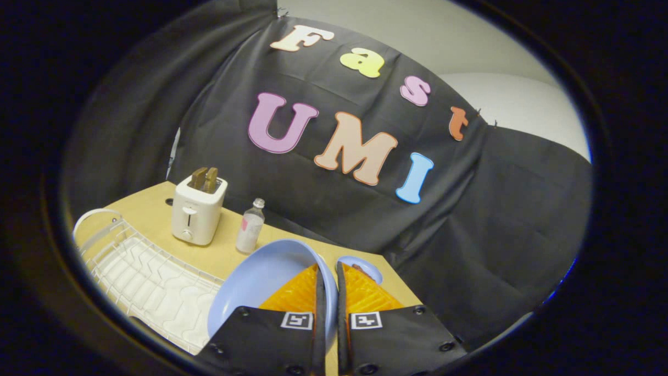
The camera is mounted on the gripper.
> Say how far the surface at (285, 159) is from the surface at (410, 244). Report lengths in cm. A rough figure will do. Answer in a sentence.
The straight-line distance between the surface at (285, 159) and the surface at (410, 244) is 91 centimeters.
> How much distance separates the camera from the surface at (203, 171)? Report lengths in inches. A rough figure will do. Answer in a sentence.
Looking through the camera, the surface at (203, 171) is about 17 inches away.
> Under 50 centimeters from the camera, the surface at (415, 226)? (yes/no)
No.
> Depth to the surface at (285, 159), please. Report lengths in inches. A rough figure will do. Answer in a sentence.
The camera sees the surface at (285, 159) at a depth of 31 inches.
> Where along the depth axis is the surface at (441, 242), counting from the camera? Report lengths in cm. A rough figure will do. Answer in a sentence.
From where the picture was taken, the surface at (441, 242) is about 96 centimeters away.
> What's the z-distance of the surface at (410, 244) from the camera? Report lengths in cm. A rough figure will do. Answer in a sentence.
Measured from the camera, the surface at (410, 244) is 99 centimeters away.
